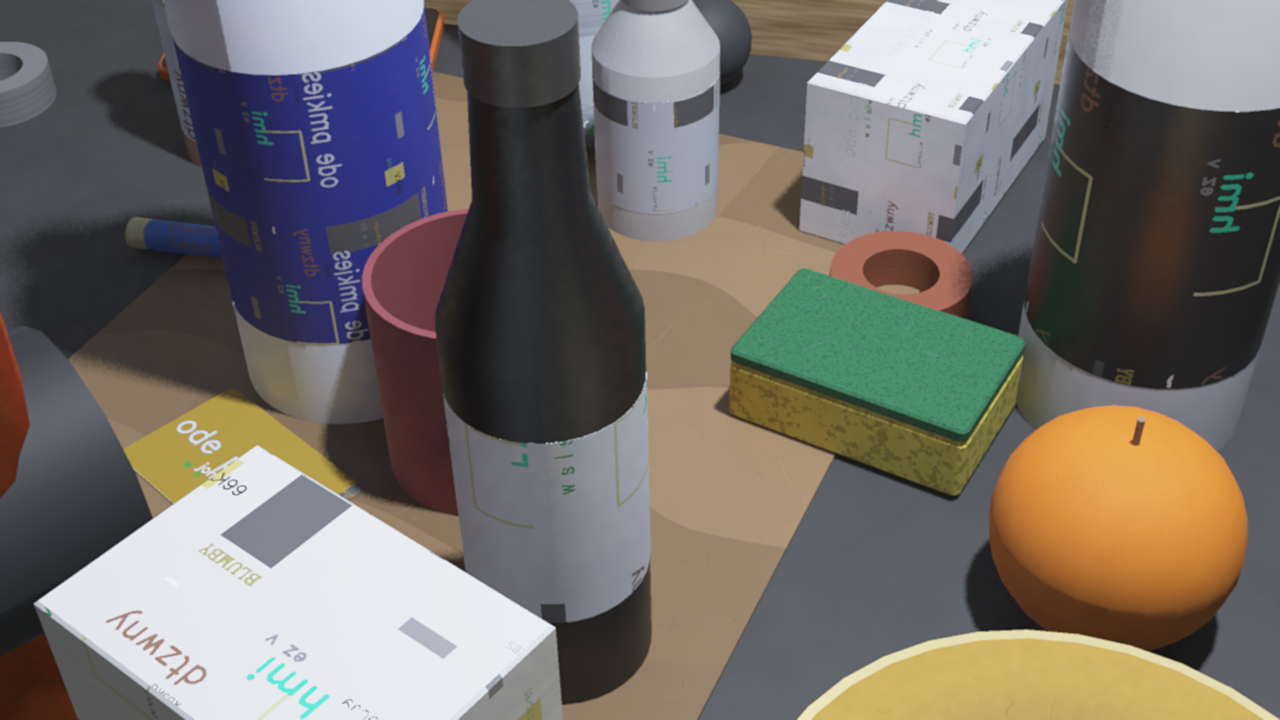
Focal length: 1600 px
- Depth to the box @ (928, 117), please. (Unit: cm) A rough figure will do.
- ~66 cm
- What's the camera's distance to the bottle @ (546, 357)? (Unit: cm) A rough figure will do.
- ~43 cm
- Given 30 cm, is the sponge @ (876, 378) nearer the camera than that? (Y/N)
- N
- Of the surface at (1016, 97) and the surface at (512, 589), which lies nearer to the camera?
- The surface at (512, 589)
